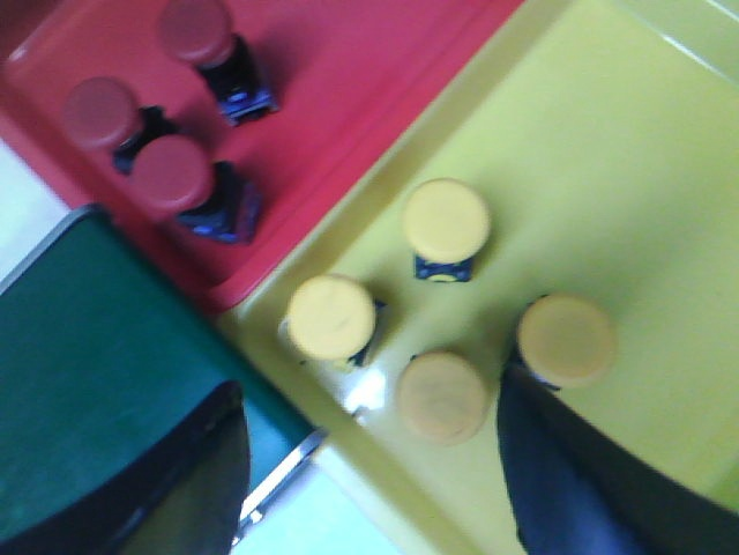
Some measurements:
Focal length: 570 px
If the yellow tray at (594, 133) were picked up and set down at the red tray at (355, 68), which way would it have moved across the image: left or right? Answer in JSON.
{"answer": "left"}
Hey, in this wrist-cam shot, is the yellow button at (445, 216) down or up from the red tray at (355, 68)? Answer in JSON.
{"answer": "down"}
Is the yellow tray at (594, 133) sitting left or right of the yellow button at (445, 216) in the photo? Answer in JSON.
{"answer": "right"}
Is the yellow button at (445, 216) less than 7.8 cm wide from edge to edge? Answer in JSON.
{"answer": true}
